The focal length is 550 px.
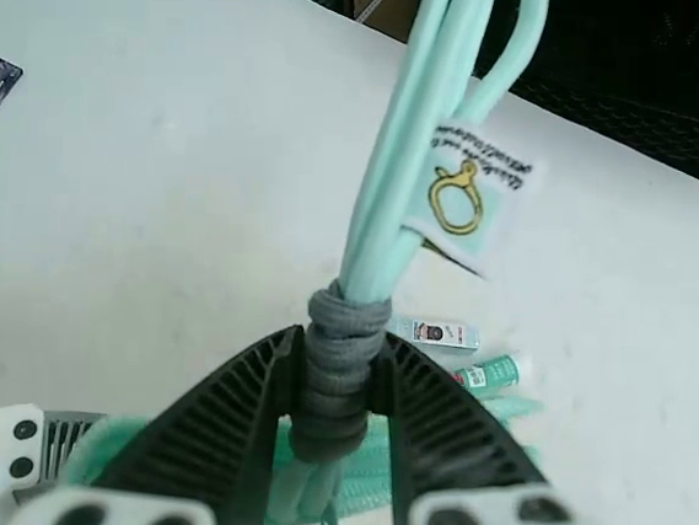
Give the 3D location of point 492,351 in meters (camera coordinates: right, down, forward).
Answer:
(0.102, 0.063, 0.396)

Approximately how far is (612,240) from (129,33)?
1.534 feet

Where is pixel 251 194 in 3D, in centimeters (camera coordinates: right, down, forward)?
(-7.9, -5.4, 44.3)

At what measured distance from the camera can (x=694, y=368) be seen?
40.1 cm

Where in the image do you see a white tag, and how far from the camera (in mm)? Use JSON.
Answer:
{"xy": [468, 192], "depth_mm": 112}

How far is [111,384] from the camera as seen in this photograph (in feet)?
1.198

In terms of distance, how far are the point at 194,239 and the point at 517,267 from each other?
9.83 inches

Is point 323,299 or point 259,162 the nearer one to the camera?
point 323,299

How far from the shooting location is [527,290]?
0.421 m

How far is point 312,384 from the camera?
0.418ft

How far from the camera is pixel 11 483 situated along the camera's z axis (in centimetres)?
16.1

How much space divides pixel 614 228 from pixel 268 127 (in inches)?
11.89

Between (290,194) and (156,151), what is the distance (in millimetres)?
118

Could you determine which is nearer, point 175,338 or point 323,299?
point 323,299

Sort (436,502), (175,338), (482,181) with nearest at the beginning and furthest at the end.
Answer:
1. (436,502)
2. (482,181)
3. (175,338)

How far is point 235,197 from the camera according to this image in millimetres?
441

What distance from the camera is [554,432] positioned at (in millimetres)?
372

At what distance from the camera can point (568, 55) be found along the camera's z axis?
0.611 metres
